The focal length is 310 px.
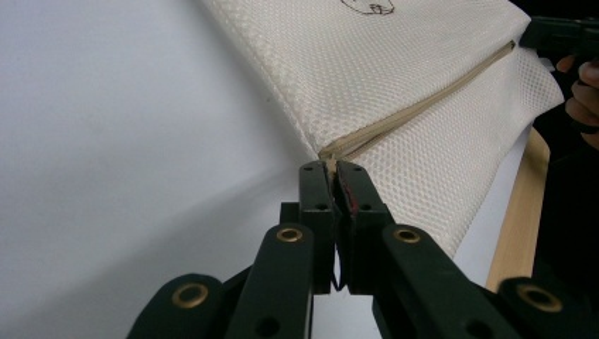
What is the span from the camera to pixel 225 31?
0.169 meters

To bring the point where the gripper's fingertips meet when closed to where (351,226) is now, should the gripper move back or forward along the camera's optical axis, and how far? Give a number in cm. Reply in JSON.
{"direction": "back", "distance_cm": 3.7}

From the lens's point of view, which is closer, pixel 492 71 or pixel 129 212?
pixel 129 212

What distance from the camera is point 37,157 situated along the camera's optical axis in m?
0.099

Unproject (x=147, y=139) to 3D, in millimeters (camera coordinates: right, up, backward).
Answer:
(-60, 12, -121)

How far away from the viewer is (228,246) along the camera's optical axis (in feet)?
0.394

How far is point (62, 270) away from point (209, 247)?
45 millimetres

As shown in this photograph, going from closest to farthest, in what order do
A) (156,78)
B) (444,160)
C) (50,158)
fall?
(50,158) < (156,78) < (444,160)

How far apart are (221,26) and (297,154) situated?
8.6cm

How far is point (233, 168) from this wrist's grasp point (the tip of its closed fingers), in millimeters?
45

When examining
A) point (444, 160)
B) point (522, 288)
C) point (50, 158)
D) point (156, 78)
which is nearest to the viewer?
point (522, 288)

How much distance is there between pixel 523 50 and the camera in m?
0.304

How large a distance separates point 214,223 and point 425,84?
0.163 m

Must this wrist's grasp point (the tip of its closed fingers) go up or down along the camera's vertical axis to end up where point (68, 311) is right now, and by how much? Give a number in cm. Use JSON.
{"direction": "down", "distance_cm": 3.4}

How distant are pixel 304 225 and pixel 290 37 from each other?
0.140 metres

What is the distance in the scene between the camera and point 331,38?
200 millimetres

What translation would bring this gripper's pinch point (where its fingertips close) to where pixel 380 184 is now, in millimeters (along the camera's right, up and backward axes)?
(31, -1, -42)

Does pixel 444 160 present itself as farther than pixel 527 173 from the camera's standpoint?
No

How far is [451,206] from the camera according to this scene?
181 mm

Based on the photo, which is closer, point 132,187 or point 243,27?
point 132,187

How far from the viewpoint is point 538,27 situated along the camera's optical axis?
288 millimetres

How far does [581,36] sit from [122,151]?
1.248 ft

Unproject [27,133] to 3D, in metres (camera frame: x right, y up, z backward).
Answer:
(-0.090, 0.012, -0.101)

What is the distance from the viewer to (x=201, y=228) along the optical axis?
11.8cm

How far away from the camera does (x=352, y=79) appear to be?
178 millimetres

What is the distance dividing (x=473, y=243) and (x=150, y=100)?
0.218 metres

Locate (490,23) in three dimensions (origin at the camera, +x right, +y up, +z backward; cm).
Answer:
(18.1, 13.7, -28.4)
